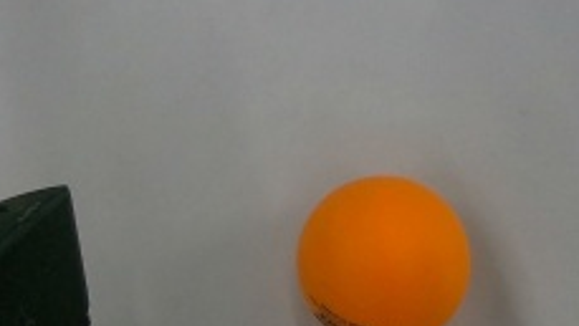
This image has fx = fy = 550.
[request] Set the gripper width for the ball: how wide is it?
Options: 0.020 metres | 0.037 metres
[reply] 0.037 metres
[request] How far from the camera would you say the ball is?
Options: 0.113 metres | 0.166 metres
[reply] 0.113 metres
